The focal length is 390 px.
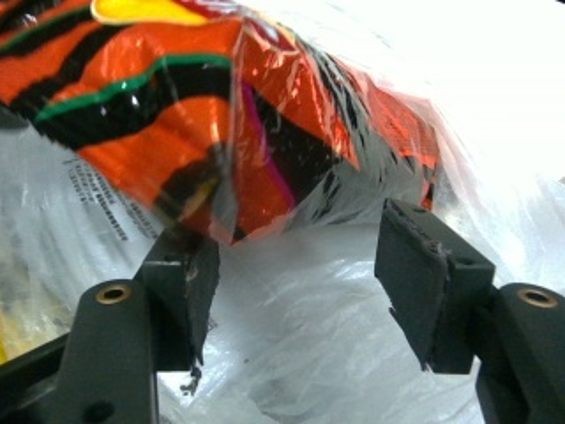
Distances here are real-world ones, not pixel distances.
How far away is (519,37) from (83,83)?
14.41 inches

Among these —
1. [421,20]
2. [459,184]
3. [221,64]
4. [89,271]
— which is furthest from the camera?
[421,20]

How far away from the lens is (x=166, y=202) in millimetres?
78

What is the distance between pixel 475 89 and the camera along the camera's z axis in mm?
365

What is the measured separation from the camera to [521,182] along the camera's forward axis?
285mm

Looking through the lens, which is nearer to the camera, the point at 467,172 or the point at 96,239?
the point at 96,239

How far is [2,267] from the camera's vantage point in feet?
0.616

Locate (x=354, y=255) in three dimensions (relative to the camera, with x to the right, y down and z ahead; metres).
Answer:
(0.041, 0.025, 0.228)

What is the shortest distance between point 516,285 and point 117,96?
82mm

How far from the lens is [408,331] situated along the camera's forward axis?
0.088 m

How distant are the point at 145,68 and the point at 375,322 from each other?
0.575 feet

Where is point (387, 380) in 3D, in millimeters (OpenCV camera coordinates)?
(50, 81, 186)

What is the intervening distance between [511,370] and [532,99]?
34.4 cm

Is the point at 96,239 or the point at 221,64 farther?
the point at 96,239

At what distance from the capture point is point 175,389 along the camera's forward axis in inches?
6.71

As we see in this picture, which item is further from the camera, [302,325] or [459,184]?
[459,184]

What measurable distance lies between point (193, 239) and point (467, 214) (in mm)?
225

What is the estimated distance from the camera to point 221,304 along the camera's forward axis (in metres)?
0.199

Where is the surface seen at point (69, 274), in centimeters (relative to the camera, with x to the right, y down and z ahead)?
(-11.0, 3.2, 19.1)

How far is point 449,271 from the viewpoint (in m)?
0.075

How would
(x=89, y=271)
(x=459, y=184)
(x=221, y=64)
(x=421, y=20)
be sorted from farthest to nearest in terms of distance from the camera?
(x=421, y=20), (x=459, y=184), (x=89, y=271), (x=221, y=64)

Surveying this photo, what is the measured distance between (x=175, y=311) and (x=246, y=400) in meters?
0.120

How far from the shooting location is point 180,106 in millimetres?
69
